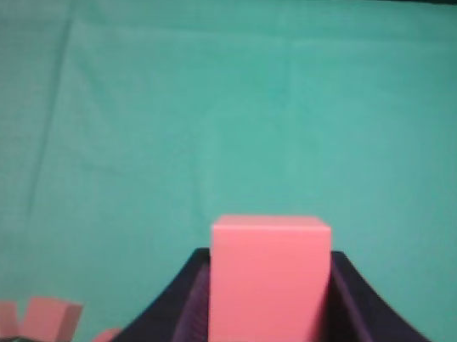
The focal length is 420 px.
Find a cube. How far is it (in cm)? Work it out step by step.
Pixel: (271, 260)
Edge pixels: (210, 280), (327, 282)
Size in the image = sqrt((327 - 210)**2 + (282 - 280)**2) = 117 px
Physical size ~ 3.0 cm
Distance = focal length * physical size / size in the image = 420 * 3.0 / 117 = 10.8 cm
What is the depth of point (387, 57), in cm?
42.8
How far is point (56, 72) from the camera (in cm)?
43.0
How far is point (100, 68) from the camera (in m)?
0.431
